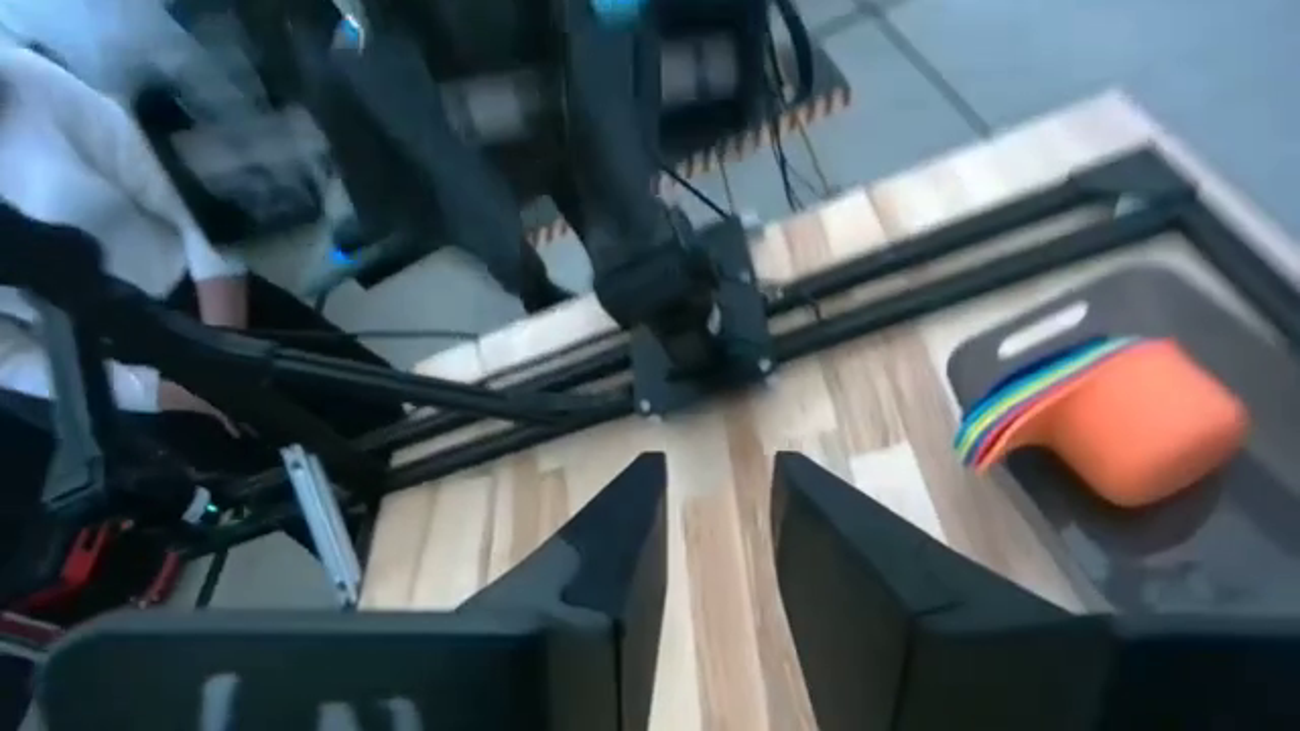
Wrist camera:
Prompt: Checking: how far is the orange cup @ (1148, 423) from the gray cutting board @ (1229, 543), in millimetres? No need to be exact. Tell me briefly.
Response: That's roughly 90 millimetres.

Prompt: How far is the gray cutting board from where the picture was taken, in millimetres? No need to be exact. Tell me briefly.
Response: Roughly 339 millimetres.

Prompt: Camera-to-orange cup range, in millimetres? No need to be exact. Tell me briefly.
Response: Somewhere near 317 millimetres.

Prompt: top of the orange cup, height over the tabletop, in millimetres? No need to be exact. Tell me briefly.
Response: Its top is 87 millimetres up.

